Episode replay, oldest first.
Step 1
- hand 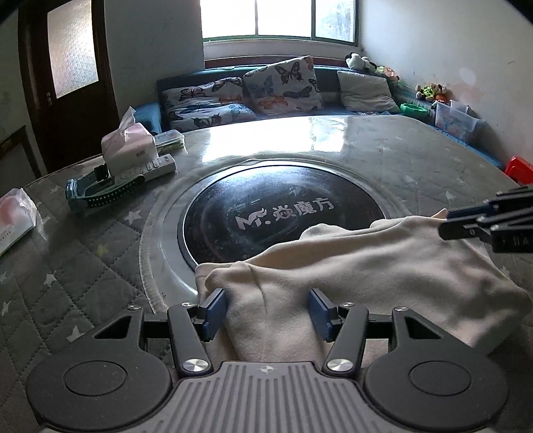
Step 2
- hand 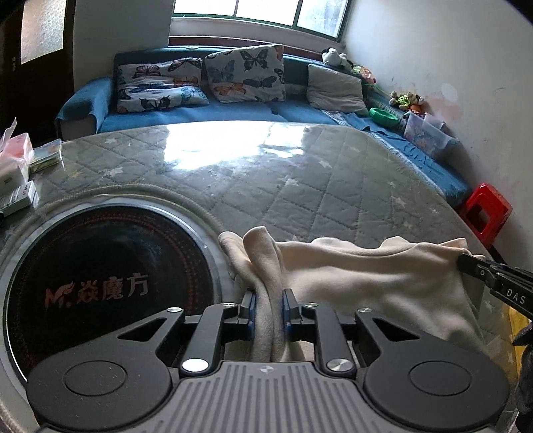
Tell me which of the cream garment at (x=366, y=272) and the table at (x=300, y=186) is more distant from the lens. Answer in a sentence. In terms of distance to the camera, between the cream garment at (x=366, y=272) and the table at (x=300, y=186) the larger belongs to the table.
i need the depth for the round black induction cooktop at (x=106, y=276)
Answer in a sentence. The distance between the lens and the round black induction cooktop at (x=106, y=276) is 0.194 meters.
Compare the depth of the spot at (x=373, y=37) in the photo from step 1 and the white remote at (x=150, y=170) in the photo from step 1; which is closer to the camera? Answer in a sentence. For the spot at (x=373, y=37) in the photo from step 1 versus the white remote at (x=150, y=170) in the photo from step 1, closer to the camera is the white remote at (x=150, y=170) in the photo from step 1.
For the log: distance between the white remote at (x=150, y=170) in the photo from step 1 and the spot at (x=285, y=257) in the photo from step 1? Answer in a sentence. The spot at (x=285, y=257) in the photo from step 1 lies at a distance from the white remote at (x=150, y=170) in the photo from step 1 of about 0.251 meters.
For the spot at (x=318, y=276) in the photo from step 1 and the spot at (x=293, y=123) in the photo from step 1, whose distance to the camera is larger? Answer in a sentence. Comparing how far the spot at (x=318, y=276) in the photo from step 1 and the spot at (x=293, y=123) in the photo from step 1 are from the camera, the farther is the spot at (x=293, y=123) in the photo from step 1.
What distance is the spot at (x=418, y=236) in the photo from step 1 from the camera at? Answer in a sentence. The z-distance from the camera to the spot at (x=418, y=236) in the photo from step 1 is 0.209 meters.
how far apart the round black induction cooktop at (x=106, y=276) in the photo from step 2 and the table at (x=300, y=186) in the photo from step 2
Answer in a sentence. A straight line from the round black induction cooktop at (x=106, y=276) in the photo from step 2 to the table at (x=300, y=186) in the photo from step 2 would be 0.268 meters long.
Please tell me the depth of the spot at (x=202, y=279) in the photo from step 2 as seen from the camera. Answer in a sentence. Looking through the camera, the spot at (x=202, y=279) in the photo from step 2 is about 0.216 meters away.
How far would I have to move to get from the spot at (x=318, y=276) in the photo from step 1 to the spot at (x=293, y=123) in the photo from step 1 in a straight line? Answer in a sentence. The Euclidean distance from the spot at (x=318, y=276) in the photo from step 1 to the spot at (x=293, y=123) in the photo from step 1 measures 0.439 meters.
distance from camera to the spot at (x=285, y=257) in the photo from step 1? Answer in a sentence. The distance between the lens and the spot at (x=285, y=257) in the photo from step 1 is 0.194 meters.
